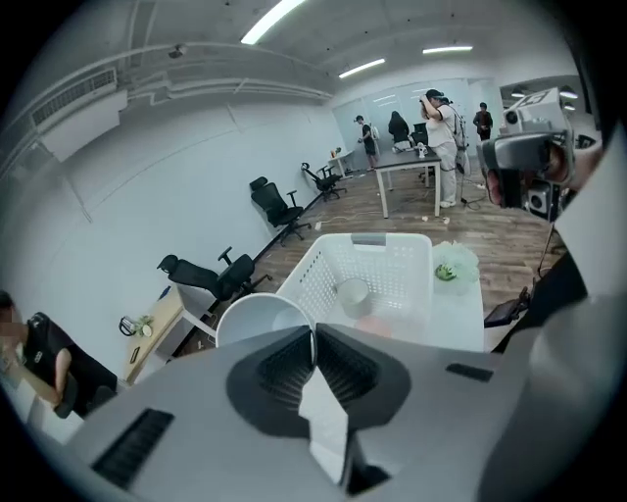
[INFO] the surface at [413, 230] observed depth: 166.4 centimeters.
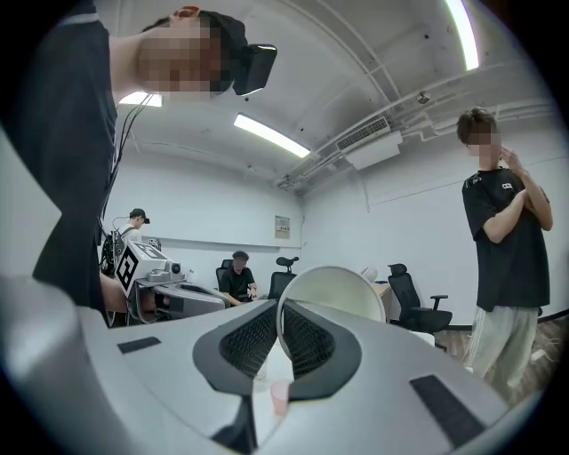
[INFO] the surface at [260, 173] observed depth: 308.5 centimeters.
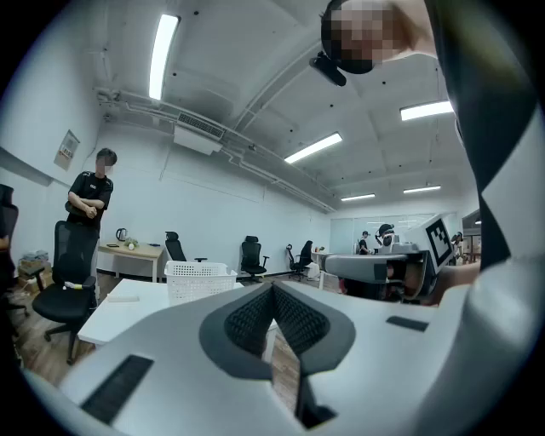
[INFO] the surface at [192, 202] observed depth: 252.0 centimeters.
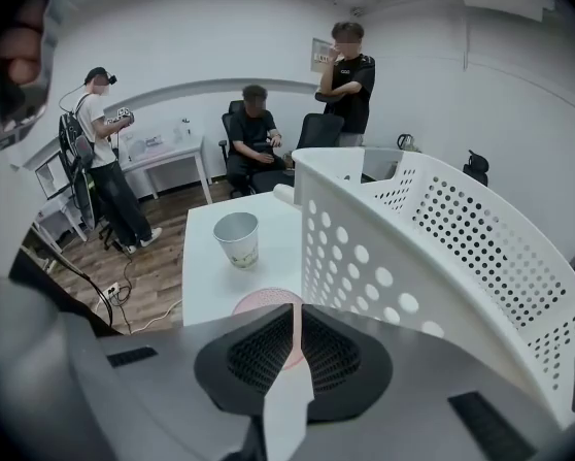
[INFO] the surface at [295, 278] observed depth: 27.8 centimeters.
